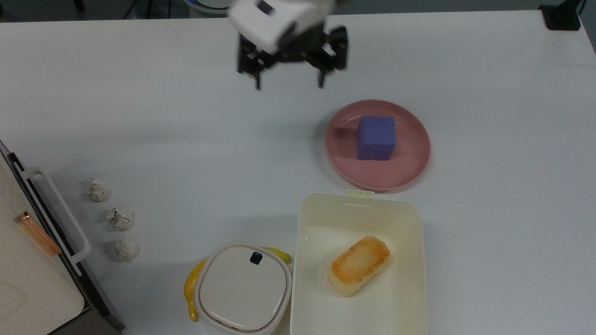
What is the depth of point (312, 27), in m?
0.590
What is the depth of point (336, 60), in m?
0.698
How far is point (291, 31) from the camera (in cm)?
55.9
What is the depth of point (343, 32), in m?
0.655
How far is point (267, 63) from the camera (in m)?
0.676
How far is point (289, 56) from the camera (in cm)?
67.3
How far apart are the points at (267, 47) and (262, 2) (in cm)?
4.9
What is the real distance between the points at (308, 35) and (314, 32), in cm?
0.8
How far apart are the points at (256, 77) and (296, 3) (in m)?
0.188
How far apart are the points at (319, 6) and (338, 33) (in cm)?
11.3
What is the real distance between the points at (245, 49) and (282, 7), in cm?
12.2
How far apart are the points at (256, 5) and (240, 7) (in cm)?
1.8
